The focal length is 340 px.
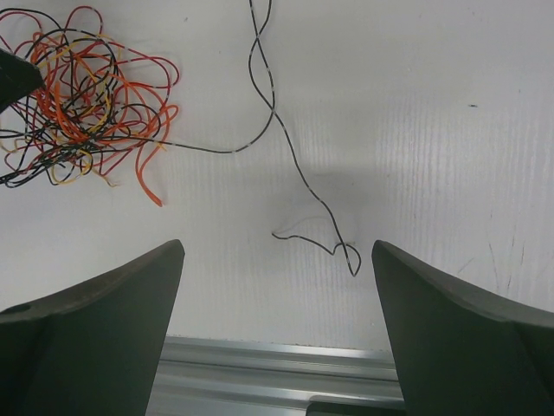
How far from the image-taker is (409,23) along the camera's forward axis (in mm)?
238

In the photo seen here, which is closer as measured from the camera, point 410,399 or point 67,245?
point 410,399

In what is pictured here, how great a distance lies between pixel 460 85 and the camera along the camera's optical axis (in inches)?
9.31

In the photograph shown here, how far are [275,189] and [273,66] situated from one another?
0.09 meters

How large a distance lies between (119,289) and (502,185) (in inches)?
9.84

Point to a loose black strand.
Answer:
[269,104]

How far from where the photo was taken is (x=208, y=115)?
27.3 centimetres

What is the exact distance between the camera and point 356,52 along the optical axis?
9.70 inches

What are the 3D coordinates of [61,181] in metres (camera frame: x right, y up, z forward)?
(-0.200, 0.022, 0.306)

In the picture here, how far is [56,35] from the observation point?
11.31 inches

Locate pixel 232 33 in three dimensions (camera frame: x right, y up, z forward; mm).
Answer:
(-38, 132, 262)

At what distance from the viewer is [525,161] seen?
9.25 inches

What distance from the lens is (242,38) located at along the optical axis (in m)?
0.26

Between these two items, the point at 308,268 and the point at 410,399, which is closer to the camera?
the point at 410,399

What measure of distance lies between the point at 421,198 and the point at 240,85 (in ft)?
0.53

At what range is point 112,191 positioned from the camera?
298 mm

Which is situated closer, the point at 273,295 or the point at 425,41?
the point at 425,41

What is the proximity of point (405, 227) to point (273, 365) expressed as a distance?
161 mm
